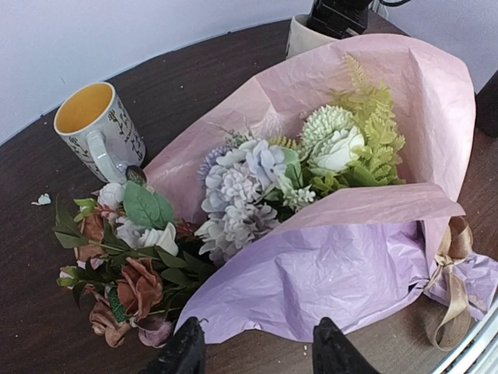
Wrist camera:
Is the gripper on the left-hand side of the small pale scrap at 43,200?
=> Nope.
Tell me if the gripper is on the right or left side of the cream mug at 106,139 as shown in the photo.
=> Right.
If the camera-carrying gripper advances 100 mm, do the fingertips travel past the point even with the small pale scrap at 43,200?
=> Nope.
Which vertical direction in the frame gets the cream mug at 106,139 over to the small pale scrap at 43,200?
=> Down.
